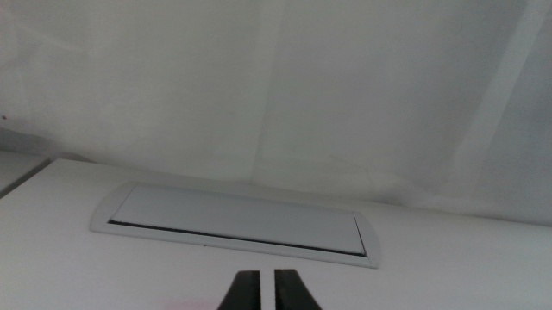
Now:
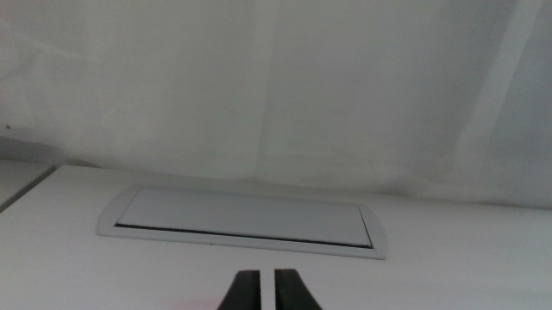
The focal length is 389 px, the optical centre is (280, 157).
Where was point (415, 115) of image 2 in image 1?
[414, 126]
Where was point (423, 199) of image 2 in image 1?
[418, 209]
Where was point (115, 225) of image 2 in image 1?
[108, 221]
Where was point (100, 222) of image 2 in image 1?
[93, 218]
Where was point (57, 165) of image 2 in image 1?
[52, 158]
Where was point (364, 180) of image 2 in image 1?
[360, 187]
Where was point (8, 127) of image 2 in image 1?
[4, 117]
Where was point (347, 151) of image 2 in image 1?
[344, 158]
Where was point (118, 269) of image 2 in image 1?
[110, 267]
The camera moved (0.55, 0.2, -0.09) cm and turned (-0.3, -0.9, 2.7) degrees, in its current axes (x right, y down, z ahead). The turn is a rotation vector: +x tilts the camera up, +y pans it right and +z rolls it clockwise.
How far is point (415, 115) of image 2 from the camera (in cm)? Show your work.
Same point in image 1: (414, 126)
Lens distortion: small
Without the rotation = (414, 126) rotated by (0.3, 0.9, -2.7) degrees = (419, 117)
Parallax in x = 419 − 415 = 4 px, too small to triangulate
Depth by eye ≈ 52.4 cm
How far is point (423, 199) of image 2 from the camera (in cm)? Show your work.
Same point in image 1: (418, 209)
Lens distortion: small
Without the rotation = (418, 209) rotated by (0.3, 0.9, -2.7) degrees = (427, 200)
Parallax in x = 427 − 423 = 4 px, too small to triangulate
Depth by eye ≈ 56.3 cm
